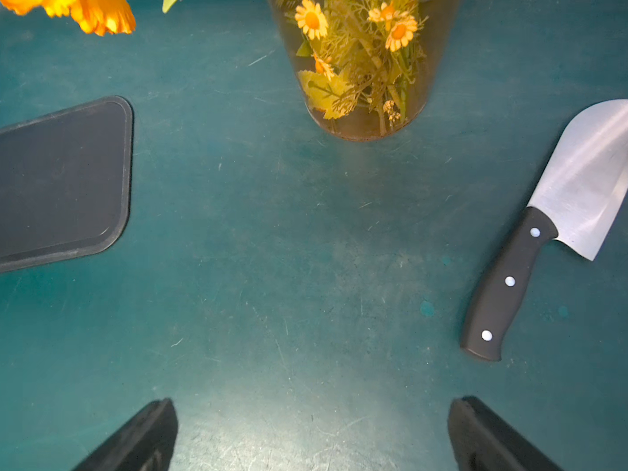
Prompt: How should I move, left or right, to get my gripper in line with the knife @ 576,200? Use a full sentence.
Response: With the gripper as reference, the knife @ 576,200 sits to the right.

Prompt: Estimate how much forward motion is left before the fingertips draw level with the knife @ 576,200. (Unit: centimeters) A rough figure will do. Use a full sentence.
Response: The along-axis distance from the fingertips to the knife @ 576,200 works out to 20 cm.

